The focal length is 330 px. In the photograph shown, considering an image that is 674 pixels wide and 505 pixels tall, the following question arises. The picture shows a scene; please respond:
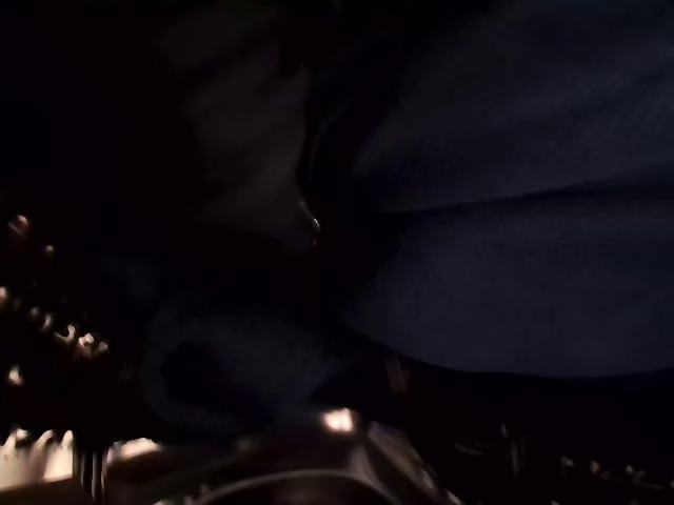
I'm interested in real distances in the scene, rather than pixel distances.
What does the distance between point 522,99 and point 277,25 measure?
0.052 meters

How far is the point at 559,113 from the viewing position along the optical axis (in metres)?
0.059

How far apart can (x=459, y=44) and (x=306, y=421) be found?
0.088 m

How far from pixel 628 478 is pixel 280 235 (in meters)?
0.091

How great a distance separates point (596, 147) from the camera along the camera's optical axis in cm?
5.8

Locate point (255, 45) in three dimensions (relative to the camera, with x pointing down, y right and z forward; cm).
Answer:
(-4.8, -1.4, 7.2)

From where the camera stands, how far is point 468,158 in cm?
6.3

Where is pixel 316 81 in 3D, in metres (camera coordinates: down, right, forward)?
(-0.043, -0.001, 0.077)

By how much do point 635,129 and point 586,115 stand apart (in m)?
0.011

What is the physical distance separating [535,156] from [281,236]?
5.6 centimetres

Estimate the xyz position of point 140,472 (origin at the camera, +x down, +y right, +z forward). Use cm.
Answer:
(4.4, -3.9, 7.2)

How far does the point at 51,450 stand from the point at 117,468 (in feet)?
0.043

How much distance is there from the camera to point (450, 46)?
63 mm

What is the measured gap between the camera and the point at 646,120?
0.067m

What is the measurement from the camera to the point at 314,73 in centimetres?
7.7

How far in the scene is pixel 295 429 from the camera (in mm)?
84

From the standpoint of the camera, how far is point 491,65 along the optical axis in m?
0.062

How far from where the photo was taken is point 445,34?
6.3cm
